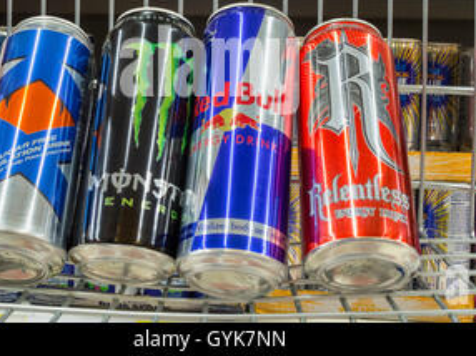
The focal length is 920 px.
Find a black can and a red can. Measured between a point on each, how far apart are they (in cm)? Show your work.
Black can: pixel (137, 152), depth ≈ 54.5 cm
Red can: pixel (355, 163), depth ≈ 53.9 cm
Offset in the image plane ≈ 12.8 cm
Depth offset = 54.5 − 53.9 = 0.6 cm
Total distance = √(offset in the image plane² + depth offset²) = √(12.8² + 0.6²) = 12.8 cm
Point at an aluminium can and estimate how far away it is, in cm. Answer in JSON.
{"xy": [242, 153], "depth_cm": 54.1}
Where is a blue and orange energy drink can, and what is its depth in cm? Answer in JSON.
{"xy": [27, 157], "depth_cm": 54.6}
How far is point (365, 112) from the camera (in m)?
0.56
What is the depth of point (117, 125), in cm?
55.6
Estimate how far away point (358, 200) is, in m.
0.53
